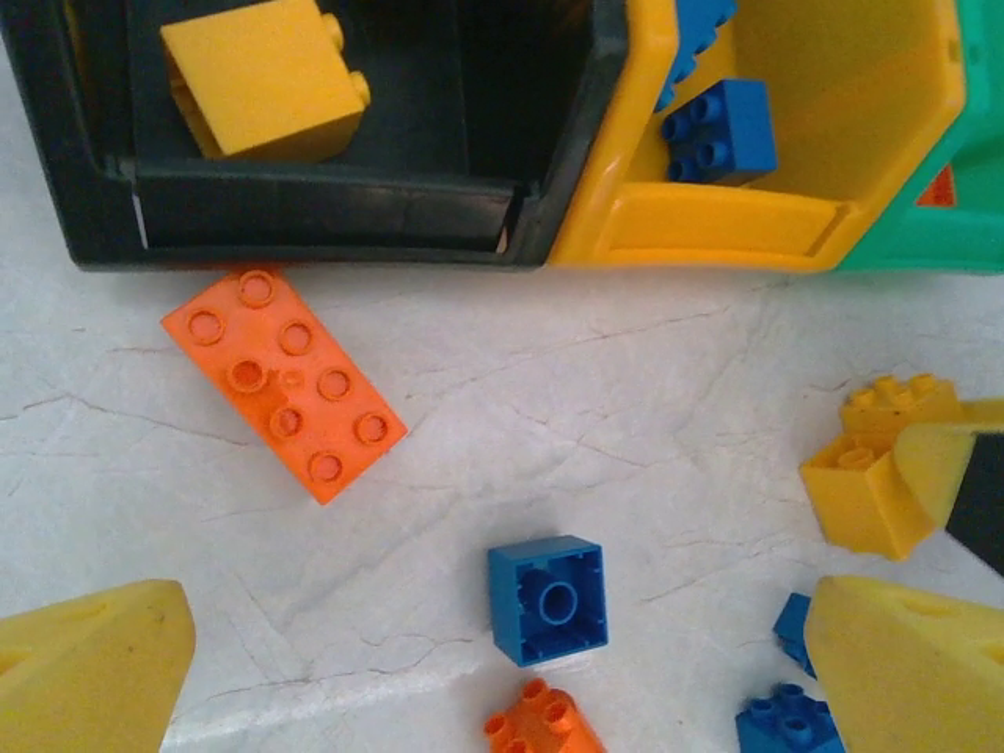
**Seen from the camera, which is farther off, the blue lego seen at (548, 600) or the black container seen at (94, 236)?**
blue lego

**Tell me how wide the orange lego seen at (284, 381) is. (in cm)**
3.1

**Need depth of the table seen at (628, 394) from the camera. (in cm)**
22.9

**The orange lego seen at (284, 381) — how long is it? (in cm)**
6.2

